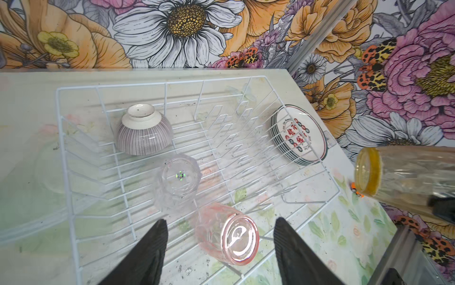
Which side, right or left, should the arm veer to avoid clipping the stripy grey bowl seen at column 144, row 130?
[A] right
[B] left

A

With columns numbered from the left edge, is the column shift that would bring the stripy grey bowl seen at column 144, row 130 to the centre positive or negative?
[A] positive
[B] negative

A

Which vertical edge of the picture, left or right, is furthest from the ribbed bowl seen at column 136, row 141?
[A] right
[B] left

A

